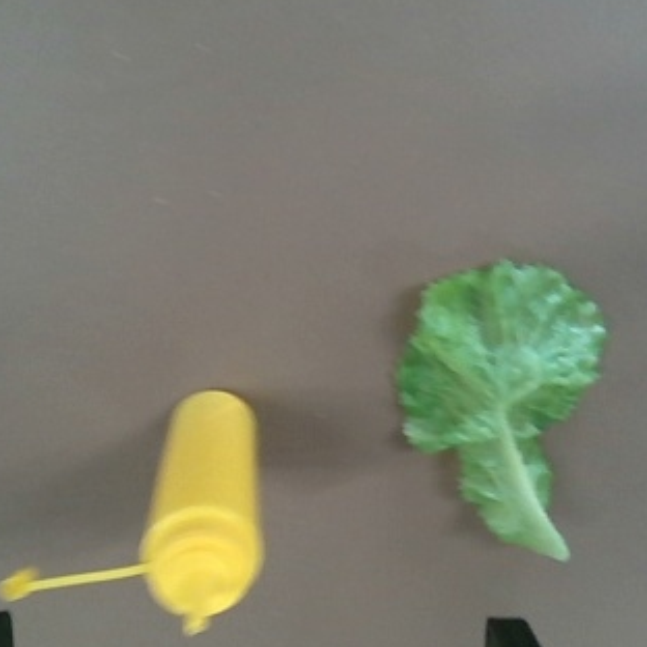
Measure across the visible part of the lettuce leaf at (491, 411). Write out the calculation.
True span ≈ 13.9 cm
Edges: (476, 505), (516, 264)
Apparent span = sqrt((516 - 476)^2 + (505 - 264)^2) = 244 px
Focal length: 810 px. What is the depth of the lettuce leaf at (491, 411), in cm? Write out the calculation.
Depth = focal length * true span / apparent span = 810 * 13.9 / 244 = 46.1 cm
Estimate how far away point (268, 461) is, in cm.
46.8
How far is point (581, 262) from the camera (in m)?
0.44
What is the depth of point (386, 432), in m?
0.47
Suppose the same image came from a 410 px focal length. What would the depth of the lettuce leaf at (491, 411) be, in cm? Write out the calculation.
Depth = focal length * true span / apparent span = 410 * 13.9 / 244 = 23.4 cm
